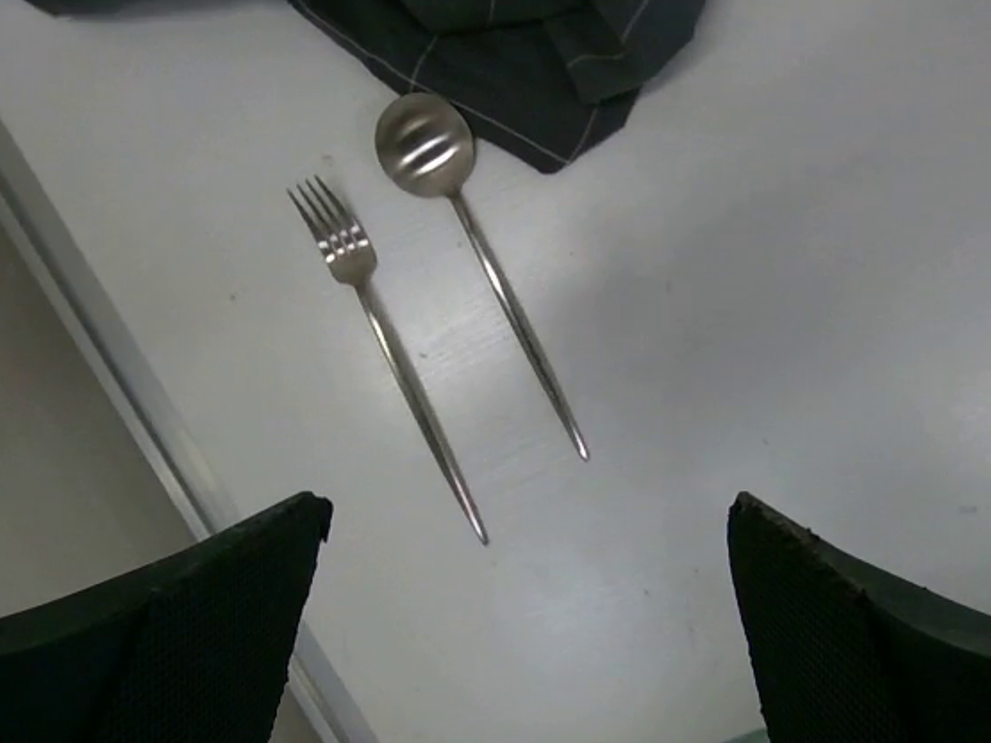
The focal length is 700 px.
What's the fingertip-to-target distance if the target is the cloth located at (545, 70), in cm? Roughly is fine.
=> 27
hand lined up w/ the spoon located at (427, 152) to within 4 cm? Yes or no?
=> No.
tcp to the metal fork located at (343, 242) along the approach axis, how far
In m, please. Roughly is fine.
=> 0.23
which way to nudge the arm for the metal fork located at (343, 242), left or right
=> left
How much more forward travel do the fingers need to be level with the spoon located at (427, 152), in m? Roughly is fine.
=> 0.25
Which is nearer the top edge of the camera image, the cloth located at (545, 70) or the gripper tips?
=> The cloth located at (545, 70).
